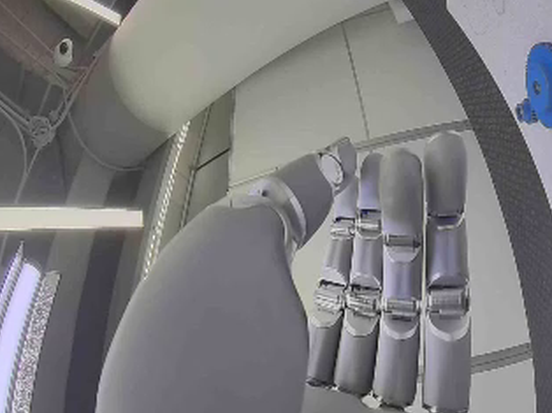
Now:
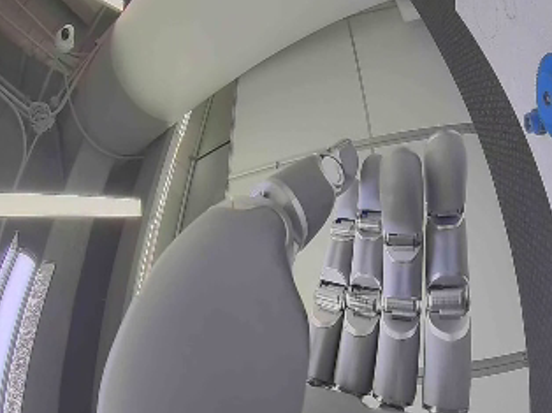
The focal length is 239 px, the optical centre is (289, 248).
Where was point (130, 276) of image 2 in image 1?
[133, 287]
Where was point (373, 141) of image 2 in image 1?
[371, 143]
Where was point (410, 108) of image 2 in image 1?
[406, 108]
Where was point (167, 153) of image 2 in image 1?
[167, 164]
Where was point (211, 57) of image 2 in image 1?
[209, 66]
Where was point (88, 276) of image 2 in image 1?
[91, 289]
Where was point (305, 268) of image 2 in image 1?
[304, 267]
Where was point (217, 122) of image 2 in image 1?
[215, 131]
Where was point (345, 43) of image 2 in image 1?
[340, 47]
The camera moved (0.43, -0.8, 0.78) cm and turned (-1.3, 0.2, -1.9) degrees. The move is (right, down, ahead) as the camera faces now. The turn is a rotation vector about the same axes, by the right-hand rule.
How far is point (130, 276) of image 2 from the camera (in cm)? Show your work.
In image 1: (133, 287)
Lens distortion: too large to triangulate
Depth ≈ 142.3 cm
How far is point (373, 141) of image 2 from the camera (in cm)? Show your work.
In image 1: (371, 143)
Lens distortion: too large to triangulate
Depth ≈ 107.7 cm
